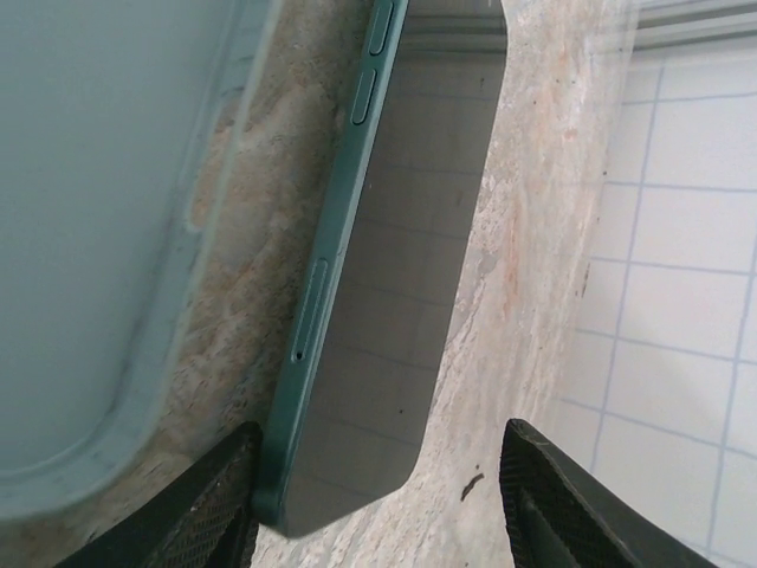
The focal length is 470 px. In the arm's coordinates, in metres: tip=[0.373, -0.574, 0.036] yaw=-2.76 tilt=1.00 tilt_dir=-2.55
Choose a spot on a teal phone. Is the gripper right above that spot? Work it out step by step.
Teal phone: pixel (406, 277)
Spot straight below the gripper: (297, 411)
Gap right in the image ≈ 0.045 m
Gap up in the image ≈ 0.022 m
Image right, in the arm's axes = (cos(yaw), sin(yaw)) = (cos(-2.76), sin(-2.76)) = (-0.928, -0.372)
Image up, in the arm's axes = (-sin(yaw), cos(yaw)) = (0.372, -0.928)
Move = gap right * image right + gap up * image up = 0.045 * (-0.928, -0.372) + 0.022 * (0.372, -0.928) = (-0.034, -0.037) m
Target = tip + move = (0.373, -0.574) + (-0.034, -0.037) = (0.339, -0.611) m
Length of the move = sqrt((-0.034)^2 + (-0.037)^2) = 0.050 m
Lined up (within 0.02 m)? 0.050 >= 0.02, so no
